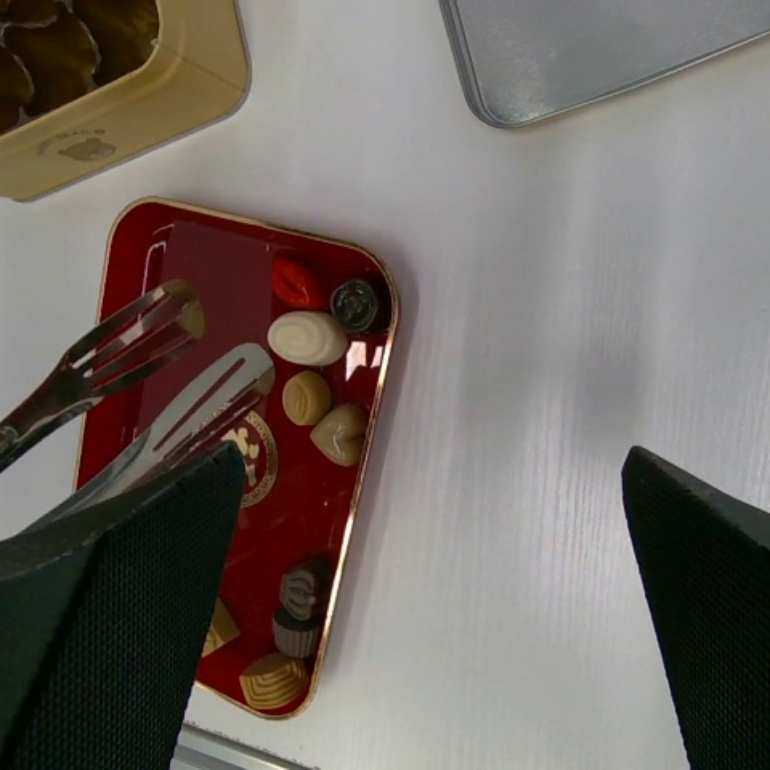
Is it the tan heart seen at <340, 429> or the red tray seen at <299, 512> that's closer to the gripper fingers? The tan heart.
